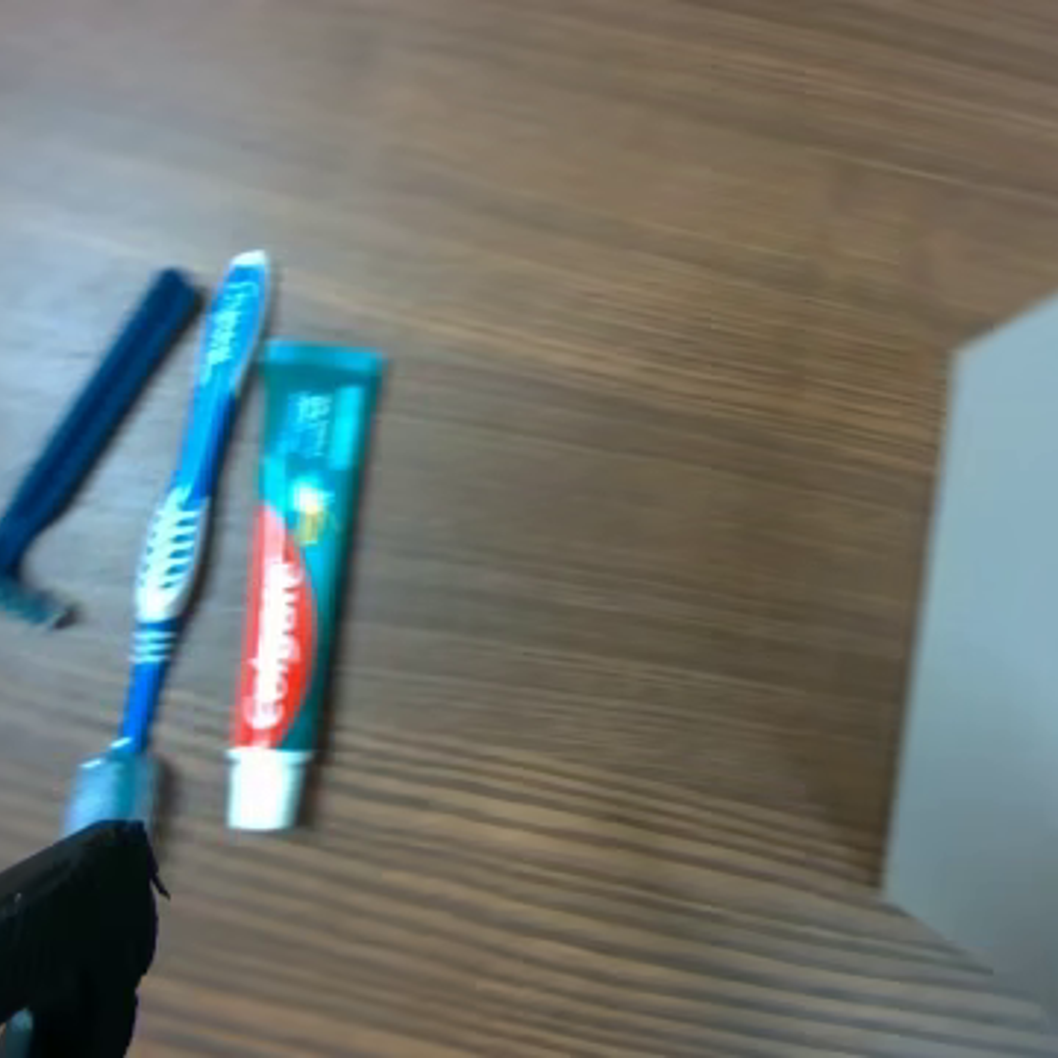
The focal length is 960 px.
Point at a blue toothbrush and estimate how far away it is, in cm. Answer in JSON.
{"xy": [119, 777], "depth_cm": 26.8}
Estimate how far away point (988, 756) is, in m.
0.26
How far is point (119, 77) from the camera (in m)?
0.30
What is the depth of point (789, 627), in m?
0.31
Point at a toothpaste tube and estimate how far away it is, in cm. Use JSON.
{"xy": [318, 380], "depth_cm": 29.1}
